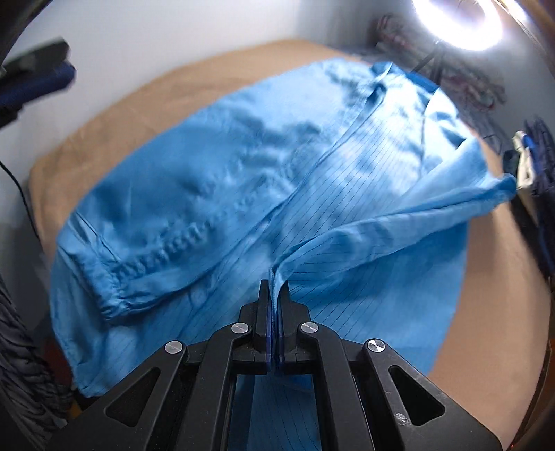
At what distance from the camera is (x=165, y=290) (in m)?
0.115

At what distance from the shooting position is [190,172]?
148mm

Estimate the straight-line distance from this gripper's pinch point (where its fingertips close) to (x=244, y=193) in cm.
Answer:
7.1

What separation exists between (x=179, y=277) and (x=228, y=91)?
0.855 feet

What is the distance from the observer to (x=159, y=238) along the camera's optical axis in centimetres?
13.0

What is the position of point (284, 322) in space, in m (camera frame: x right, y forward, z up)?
(0.006, 0.083, -0.037)

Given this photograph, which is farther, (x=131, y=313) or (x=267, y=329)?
(x=131, y=313)

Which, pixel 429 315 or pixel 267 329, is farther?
pixel 429 315

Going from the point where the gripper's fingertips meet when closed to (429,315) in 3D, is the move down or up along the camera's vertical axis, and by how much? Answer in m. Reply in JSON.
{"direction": "down", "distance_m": 0.025}

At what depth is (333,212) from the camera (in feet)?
0.516

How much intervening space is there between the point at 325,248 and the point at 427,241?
10.1 cm

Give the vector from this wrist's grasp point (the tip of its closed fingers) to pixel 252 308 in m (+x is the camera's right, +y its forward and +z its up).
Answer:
(-0.009, -0.034, 0.001)

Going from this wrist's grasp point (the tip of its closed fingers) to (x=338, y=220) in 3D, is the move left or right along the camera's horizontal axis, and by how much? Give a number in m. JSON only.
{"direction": "right", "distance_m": 0.049}

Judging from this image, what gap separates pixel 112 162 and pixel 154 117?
8.5 cm

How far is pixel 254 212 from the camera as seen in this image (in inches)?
5.82

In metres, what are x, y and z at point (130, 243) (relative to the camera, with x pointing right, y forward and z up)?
(-0.095, 0.125, -0.008)

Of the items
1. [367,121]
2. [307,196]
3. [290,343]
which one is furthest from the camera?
[367,121]

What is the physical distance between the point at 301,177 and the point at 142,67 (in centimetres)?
35.5

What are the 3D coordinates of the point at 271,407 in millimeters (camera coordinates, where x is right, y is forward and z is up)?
(1, 91, -98)

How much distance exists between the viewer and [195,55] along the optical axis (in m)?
0.306

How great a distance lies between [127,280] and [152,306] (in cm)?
2.4

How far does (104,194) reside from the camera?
12.8 cm

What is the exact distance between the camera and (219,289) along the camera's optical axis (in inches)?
4.93

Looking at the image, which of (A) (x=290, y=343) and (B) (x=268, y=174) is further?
(B) (x=268, y=174)

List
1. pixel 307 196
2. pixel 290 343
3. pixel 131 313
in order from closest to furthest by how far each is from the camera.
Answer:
pixel 290 343
pixel 131 313
pixel 307 196

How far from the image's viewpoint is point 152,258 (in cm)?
12.3

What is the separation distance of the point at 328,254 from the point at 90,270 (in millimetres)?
153
